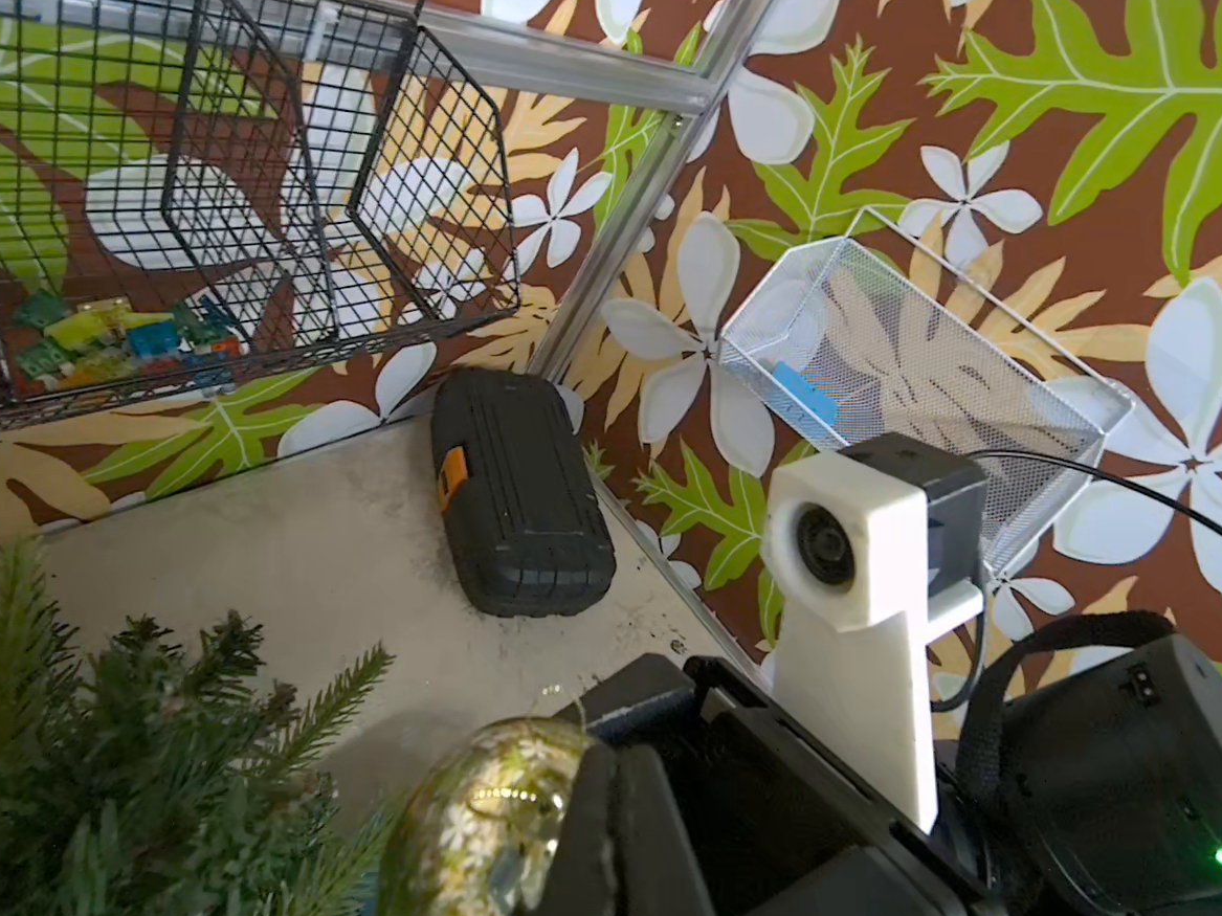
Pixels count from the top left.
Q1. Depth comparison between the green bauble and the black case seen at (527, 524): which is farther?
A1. That's the black case.

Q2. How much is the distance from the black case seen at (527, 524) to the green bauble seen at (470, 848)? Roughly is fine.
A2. Around 50 cm, point to point.

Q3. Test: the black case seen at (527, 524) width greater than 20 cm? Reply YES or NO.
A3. NO.

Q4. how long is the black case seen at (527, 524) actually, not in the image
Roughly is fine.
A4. Maybe 25 cm.

